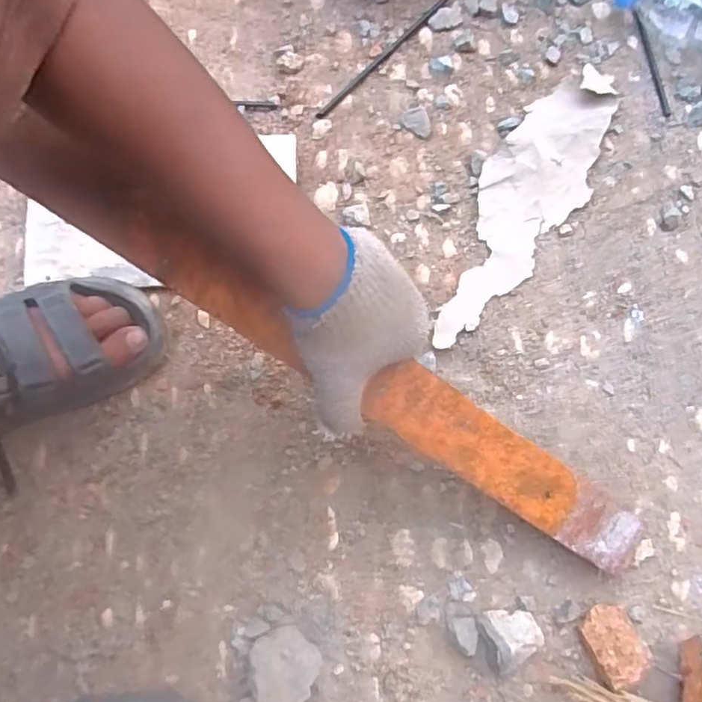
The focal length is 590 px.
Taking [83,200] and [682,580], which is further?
[682,580]

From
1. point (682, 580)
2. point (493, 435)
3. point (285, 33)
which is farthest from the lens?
point (285, 33)

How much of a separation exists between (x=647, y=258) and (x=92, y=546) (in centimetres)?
58.9

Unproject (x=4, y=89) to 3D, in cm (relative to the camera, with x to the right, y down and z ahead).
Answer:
(-14.1, -10.8, 25.4)

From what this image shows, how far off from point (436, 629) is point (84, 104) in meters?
0.476

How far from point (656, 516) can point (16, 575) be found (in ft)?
1.884

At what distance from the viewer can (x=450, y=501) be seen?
53.8 cm

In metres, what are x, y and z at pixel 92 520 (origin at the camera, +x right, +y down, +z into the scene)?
(-0.229, 0.152, 0.555)

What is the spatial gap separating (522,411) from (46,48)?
44.9 centimetres

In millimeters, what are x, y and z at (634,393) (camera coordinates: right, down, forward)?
(271, 41, 540)

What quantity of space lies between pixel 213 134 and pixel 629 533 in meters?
0.449

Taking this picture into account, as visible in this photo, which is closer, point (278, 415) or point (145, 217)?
point (145, 217)

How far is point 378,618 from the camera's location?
52.4cm

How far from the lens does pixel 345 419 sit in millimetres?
418

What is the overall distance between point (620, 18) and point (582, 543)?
56.0 cm

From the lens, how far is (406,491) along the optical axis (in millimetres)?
541

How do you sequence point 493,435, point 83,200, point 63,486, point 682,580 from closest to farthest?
point 83,200 → point 493,435 → point 682,580 → point 63,486

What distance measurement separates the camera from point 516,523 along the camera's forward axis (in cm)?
53.0

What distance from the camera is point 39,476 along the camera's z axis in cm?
56.5

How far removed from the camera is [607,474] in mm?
531

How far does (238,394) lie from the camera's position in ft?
1.875

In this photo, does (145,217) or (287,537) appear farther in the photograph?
(287,537)

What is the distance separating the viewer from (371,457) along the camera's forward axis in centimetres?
55.3
